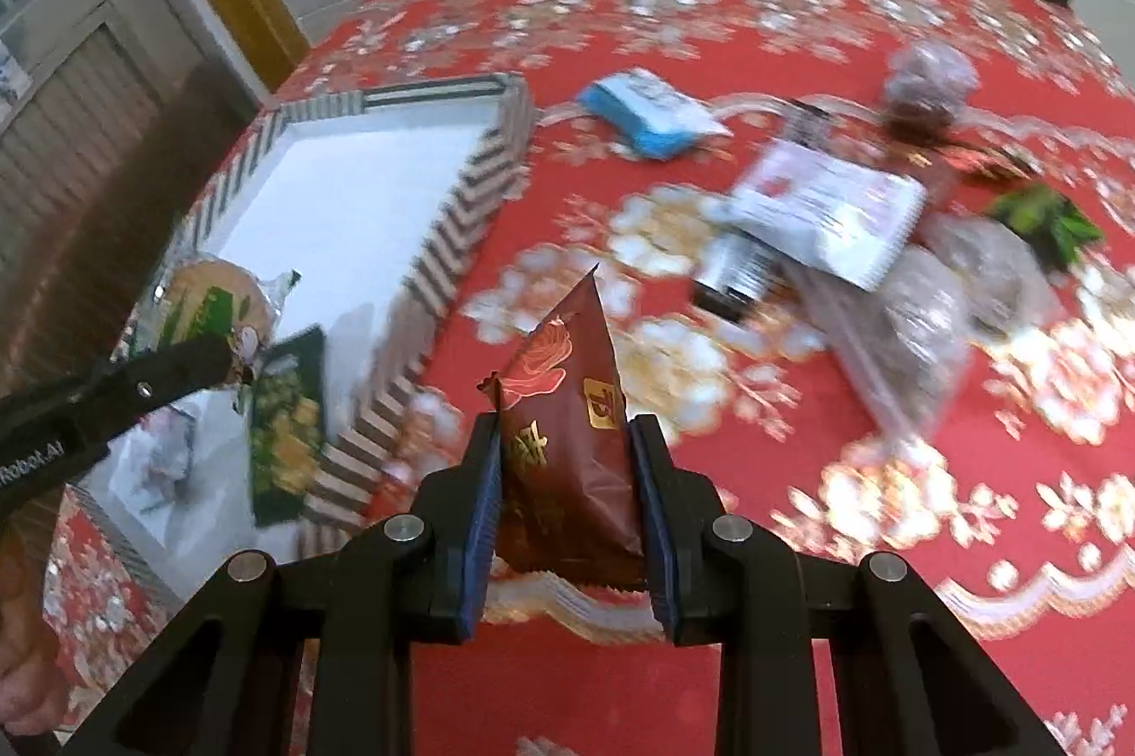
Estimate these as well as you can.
**Question:** For the cloth and the dark red packet at (572, 520), which is farther from the camera?
**Answer:** The cloth

**Question:** How wide does the dark red packet at (572, 520) measure? Roughly is fine. Say it as you would aloud.
**Answer:** Twenty-five millimetres

